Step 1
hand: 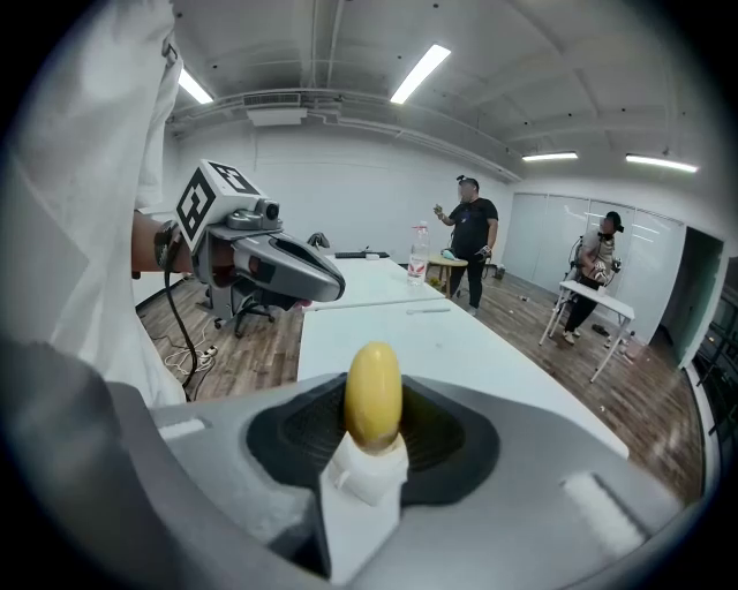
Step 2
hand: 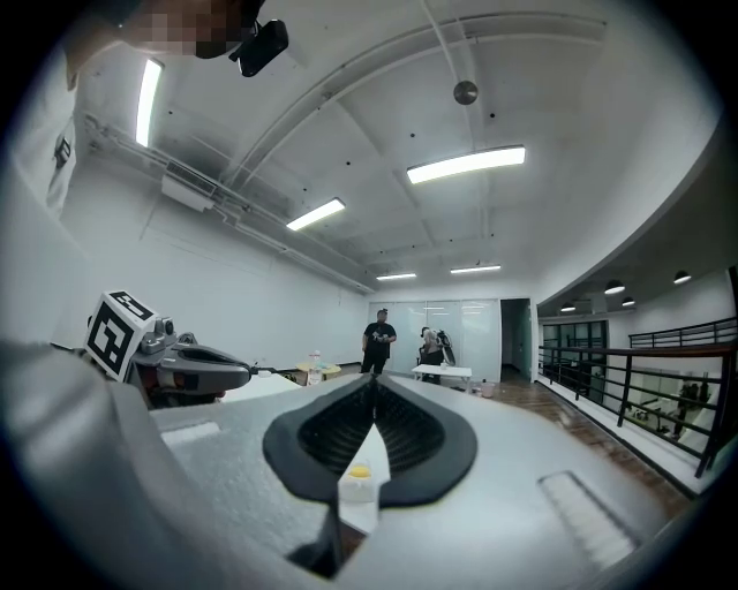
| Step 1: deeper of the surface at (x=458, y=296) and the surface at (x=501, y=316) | surface at (x=458, y=296) |
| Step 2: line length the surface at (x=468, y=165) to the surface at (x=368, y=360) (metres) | 3.2 |
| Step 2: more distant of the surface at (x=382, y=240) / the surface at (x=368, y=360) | surface at (x=382, y=240) |
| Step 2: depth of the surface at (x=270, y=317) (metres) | 3.4 |
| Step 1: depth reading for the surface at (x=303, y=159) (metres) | 2.6 |
